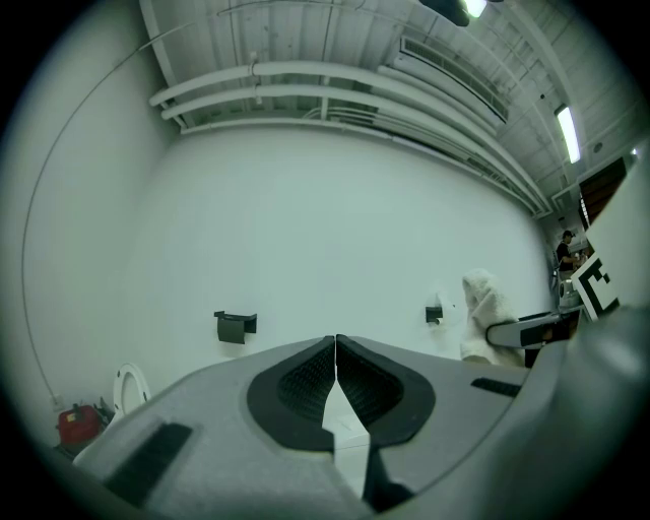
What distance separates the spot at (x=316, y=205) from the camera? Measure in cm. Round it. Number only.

88

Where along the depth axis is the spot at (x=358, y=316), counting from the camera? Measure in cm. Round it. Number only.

76

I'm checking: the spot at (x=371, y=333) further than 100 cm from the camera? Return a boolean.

False

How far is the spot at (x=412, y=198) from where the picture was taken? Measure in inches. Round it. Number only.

40

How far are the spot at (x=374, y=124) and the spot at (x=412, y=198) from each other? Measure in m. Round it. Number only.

0.77

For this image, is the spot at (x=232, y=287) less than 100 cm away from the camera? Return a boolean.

True

